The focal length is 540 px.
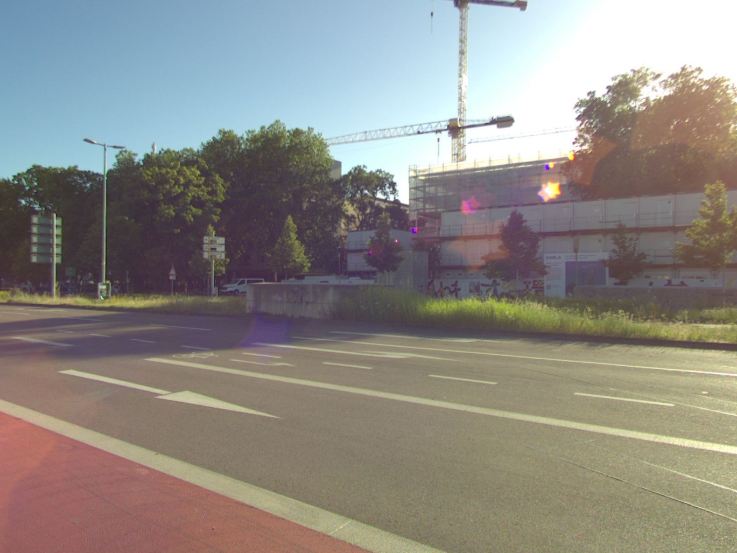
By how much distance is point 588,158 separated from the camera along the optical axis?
6174 cm

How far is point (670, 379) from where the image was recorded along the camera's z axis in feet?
25.3

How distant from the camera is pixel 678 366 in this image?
871 cm

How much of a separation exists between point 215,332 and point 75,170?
72.6m

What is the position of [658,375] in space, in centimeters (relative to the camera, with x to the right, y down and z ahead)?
(407, 136, 811)

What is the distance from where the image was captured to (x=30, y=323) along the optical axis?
58.9ft

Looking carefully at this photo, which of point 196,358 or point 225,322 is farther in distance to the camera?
point 225,322

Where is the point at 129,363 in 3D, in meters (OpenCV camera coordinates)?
(-4.27, 1.51, 9.22)

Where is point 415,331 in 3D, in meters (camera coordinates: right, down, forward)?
(1.16, 1.37, 13.86)

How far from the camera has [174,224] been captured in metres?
64.9

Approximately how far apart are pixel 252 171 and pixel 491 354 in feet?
239

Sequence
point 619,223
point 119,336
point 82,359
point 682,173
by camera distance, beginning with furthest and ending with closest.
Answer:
point 682,173 > point 619,223 > point 119,336 > point 82,359

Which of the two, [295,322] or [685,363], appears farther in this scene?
[295,322]

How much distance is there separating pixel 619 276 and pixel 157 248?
171ft

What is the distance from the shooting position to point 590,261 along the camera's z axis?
151 ft

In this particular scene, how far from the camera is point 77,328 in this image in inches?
623

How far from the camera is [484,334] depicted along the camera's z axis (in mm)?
13376

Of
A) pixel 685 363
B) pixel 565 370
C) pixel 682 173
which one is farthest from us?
pixel 682 173

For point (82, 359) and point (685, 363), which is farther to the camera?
point (82, 359)

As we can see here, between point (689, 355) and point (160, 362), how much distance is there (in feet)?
30.3

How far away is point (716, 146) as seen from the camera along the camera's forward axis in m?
48.9

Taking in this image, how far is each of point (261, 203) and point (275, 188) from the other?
12.2 feet

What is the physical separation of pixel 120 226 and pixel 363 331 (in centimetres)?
5220
